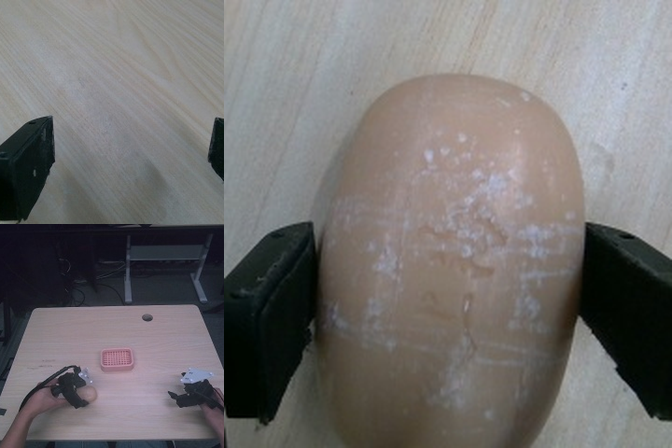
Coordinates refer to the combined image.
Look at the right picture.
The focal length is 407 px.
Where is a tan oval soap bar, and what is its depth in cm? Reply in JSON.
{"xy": [454, 232], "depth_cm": 7.4}
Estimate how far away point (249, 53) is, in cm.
10.9
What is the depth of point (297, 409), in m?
0.107
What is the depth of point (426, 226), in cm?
7.4
